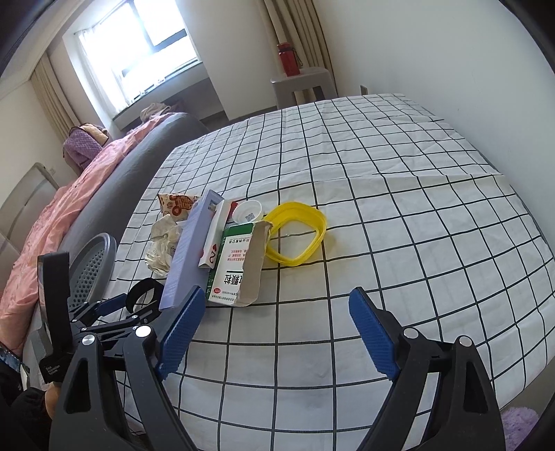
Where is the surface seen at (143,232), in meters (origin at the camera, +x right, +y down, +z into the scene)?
(-0.247, -0.001, 0.336)

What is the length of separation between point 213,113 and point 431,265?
259.3 cm

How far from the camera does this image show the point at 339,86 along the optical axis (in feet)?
4.418

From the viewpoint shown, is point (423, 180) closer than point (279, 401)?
No

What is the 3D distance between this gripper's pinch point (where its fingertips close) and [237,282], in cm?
5.6

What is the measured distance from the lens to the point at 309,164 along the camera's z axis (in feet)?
1.012

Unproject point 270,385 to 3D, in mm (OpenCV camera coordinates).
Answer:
(-6, 124, 141)

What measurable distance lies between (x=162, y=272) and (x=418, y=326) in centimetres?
27.0

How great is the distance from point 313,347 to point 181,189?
0.373 metres

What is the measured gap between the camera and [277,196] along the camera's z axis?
28.2 cm

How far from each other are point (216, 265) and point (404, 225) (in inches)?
7.81

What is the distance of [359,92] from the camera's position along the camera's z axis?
3.313 feet

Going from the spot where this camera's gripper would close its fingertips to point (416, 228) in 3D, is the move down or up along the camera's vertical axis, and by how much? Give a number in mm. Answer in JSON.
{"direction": "up", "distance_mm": 40}

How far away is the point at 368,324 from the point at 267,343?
110 millimetres

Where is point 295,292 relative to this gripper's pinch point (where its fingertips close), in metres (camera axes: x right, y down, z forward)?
(0.015, 0.019, 0.062)

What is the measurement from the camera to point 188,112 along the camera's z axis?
6.836 ft

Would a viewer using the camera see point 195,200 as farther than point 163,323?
Yes

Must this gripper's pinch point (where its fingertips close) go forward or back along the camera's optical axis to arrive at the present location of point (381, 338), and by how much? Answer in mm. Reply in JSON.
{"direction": "back", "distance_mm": 57}

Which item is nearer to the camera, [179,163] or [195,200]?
[195,200]

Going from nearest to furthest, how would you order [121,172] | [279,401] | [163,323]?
[163,323], [279,401], [121,172]

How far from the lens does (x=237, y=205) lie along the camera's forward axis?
0.295 m

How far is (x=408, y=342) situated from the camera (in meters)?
0.062

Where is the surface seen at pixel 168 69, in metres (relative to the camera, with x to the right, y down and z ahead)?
(-1.363, -2.035, 1.801)

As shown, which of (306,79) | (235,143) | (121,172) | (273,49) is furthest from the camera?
(273,49)

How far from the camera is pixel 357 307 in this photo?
3.92 inches

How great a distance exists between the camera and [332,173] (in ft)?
0.906

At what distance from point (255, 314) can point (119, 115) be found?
294.7 centimetres
